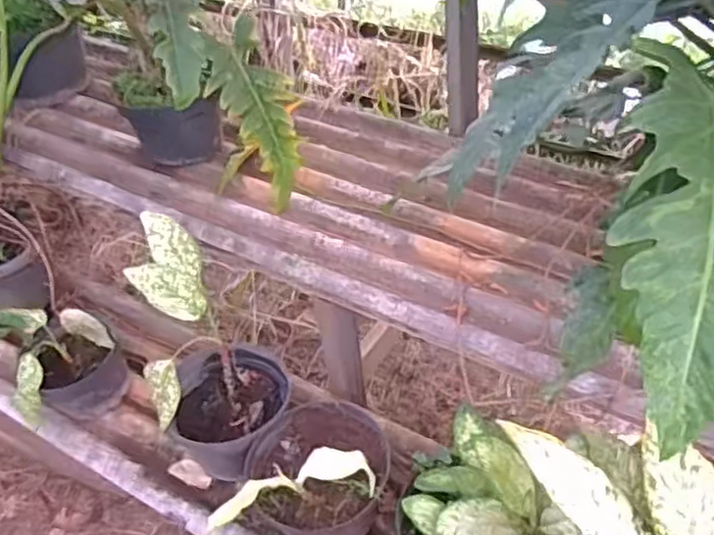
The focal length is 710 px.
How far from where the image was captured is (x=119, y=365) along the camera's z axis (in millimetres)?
1408

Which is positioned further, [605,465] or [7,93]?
[7,93]

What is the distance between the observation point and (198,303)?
1.16m

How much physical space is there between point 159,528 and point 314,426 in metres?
0.80

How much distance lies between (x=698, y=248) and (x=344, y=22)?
1.70 meters

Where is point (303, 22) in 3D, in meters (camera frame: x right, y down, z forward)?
(-0.167, -0.772, 2.223)

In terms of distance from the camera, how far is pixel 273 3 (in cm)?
216.2

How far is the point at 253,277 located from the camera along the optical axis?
2.13 meters

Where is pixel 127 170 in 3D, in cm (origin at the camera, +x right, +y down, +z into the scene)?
(-48.8, -20.8, 151.9)

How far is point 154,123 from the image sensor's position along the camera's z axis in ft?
4.66

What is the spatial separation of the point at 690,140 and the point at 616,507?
37.6 centimetres

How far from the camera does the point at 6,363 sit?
1.53m

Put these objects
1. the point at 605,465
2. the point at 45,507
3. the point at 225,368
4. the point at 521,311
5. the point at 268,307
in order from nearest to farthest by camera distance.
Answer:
the point at 605,465
the point at 521,311
the point at 225,368
the point at 45,507
the point at 268,307

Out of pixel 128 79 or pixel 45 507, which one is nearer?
pixel 128 79

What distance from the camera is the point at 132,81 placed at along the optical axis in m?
1.40

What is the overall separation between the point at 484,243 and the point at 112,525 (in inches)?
45.74

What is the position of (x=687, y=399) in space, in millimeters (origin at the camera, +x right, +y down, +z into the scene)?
(287, 115, 606)

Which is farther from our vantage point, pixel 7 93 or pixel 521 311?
pixel 7 93

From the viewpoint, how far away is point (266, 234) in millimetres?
1316

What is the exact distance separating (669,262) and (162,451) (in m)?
1.04

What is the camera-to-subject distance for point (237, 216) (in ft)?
4.47

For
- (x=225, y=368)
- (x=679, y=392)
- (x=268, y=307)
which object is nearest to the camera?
(x=679, y=392)

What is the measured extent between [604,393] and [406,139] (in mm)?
754
